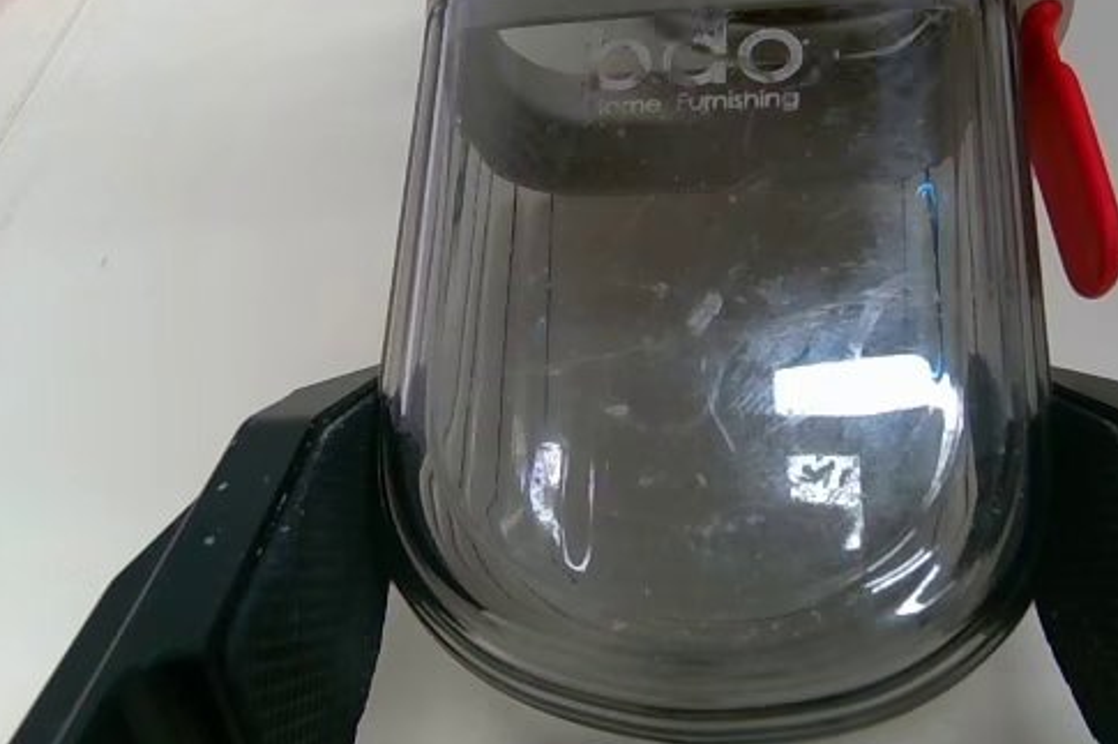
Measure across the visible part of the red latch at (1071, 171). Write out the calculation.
Real size ≈ 3.2 cm
Opposite edges: (1024, 16), (1108, 291)
Size in pixels = √((1108 − 1024)² + (291 − 16)²) = 288 px
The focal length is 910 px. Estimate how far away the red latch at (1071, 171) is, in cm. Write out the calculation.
Distance from the camera = focal length × real size / size in pixels = 910 × 3.2 / 288 = 10.1 cm
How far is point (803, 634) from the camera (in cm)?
7.7
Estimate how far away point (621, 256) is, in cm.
9.0
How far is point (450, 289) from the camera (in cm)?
9.3
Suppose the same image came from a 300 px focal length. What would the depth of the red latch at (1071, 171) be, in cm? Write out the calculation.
Distance from the camera = focal length × real size / size in pixels = 300 × 3.2 / 288 = 3.3 cm
